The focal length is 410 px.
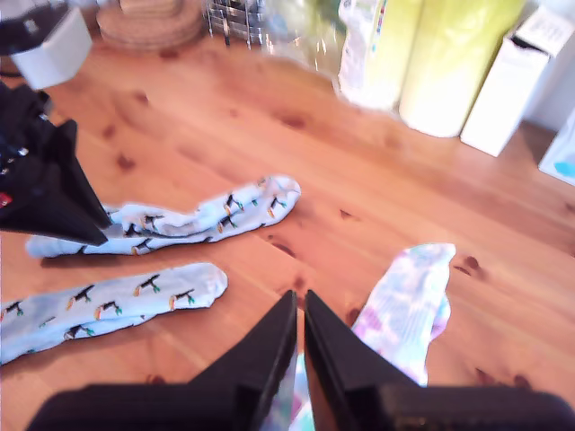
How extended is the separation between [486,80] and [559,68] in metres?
0.13

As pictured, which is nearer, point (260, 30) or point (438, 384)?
point (438, 384)

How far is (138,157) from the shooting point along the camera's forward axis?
0.54 meters

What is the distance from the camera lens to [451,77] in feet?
1.72

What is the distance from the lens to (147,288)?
387 mm

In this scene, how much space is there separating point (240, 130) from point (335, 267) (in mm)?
264

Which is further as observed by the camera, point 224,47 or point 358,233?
point 224,47

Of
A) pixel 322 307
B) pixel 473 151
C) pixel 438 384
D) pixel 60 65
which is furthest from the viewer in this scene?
pixel 473 151

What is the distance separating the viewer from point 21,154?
24.7 centimetres

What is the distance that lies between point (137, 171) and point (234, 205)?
0.512ft

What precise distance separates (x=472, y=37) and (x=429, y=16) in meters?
0.06

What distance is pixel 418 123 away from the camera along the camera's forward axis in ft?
1.94

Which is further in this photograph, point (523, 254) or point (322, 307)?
point (523, 254)

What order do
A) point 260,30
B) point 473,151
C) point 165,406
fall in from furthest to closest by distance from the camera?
point 260,30
point 473,151
point 165,406

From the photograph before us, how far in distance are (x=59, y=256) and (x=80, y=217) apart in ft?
0.57

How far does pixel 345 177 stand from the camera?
526 millimetres

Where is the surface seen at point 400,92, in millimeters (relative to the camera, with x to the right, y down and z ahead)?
(159, -187, 610)

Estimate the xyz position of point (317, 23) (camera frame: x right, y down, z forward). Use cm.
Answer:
(3.7, -30.5, 64.0)

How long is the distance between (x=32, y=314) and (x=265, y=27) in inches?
22.60

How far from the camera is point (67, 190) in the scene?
30.3cm

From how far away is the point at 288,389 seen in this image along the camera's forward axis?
0.360ft

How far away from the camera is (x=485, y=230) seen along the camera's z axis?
1.550ft

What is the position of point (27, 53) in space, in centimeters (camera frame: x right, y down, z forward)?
(-13.9, -8.6, 21.3)
